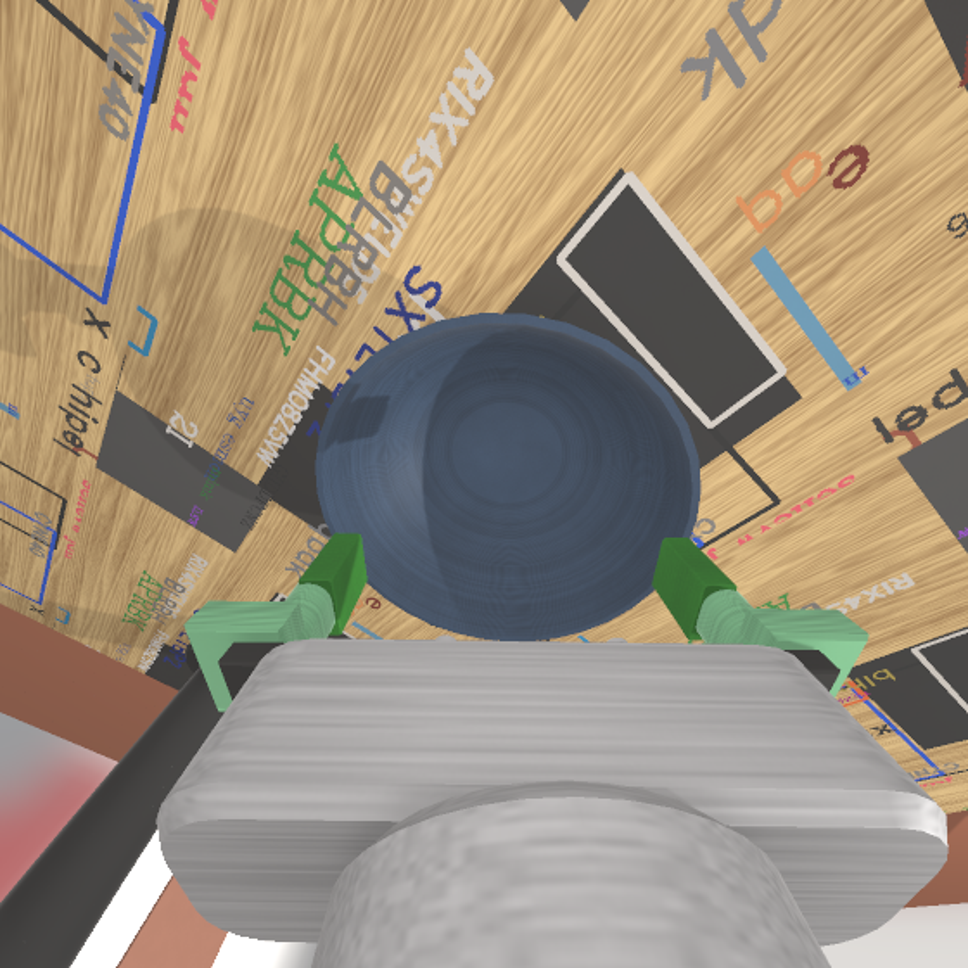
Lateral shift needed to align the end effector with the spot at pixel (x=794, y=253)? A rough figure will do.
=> Roughly 12cm right for the spot at pixel (x=794, y=253).
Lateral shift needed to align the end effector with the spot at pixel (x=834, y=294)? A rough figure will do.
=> Roughly 14cm right for the spot at pixel (x=834, y=294).
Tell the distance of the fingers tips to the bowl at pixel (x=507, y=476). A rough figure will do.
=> About 10cm from the bowl.
